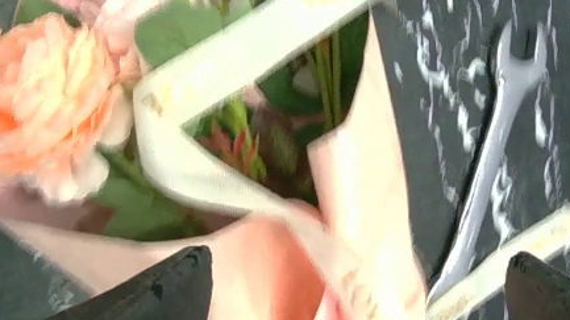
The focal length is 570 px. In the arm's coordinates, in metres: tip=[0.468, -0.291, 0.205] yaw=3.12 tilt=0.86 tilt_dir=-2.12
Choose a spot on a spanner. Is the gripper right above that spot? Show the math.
Spanner: at (520, 74)
Spot straight below the gripper: (238, 202)
Gap right in the picture ≈ 0.228 m
Gap up in the picture ≈ 0.059 m
Picture right, in the arm's axes = (cos(yaw), sin(yaw)) = (cos(3.12), sin(3.12)) = (-1.000, 0.022)
Picture up, in the arm's axes = (-sin(yaw), cos(yaw)) = (-0.022, -1.000)
Move = gap right * picture right + gap up * picture up = 0.228 * (-1.000, 0.022) + 0.059 * (-0.022, -1.000) = (-0.229, -0.054) m
Goal = tip + move = (0.468, -0.291) + (-0.229, -0.054) = (0.239, -0.345) m
Length of the move = sqrt((-0.229)^2 + (-0.054)^2) = 0.235 m
Lined up (within 0.02 m)? 0.235 >= 0.02, so no
